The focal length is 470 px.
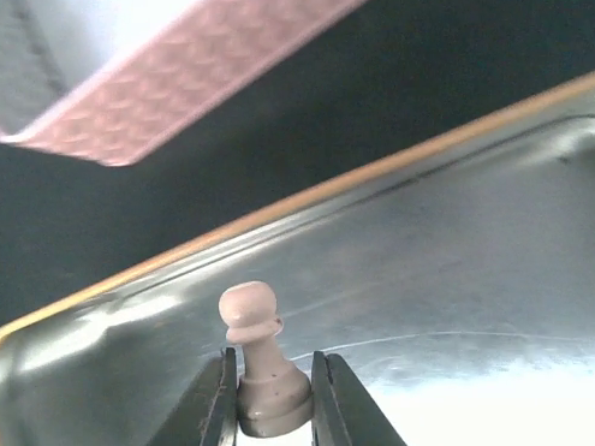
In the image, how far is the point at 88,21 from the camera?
0.171 m

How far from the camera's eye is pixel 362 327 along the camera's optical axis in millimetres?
144

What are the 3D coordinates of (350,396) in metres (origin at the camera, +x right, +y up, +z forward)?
(0.008, -0.026, 0.072)

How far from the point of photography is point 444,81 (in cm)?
14.1

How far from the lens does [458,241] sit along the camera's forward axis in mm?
137

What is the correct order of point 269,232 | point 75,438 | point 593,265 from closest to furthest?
point 593,265 < point 269,232 < point 75,438

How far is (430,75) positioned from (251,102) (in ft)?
0.186

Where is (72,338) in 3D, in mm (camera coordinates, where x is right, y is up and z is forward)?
(-77, -40, 156)

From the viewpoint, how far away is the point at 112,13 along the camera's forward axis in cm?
16.8

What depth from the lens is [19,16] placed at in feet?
0.568

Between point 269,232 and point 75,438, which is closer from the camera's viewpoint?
point 269,232

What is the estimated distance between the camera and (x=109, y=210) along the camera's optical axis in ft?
0.560

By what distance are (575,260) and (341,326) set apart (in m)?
0.066

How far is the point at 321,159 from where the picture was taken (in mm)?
150

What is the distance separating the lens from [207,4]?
0.109 m

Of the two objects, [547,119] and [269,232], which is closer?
[547,119]

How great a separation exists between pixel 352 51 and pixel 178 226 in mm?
82

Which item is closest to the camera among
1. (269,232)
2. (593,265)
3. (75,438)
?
(593,265)

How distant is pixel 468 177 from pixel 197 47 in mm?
83

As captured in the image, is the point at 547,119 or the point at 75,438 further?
the point at 75,438

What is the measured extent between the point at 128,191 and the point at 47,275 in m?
0.050

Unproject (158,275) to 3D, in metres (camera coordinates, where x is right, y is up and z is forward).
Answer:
(-0.048, -0.018, 0.160)
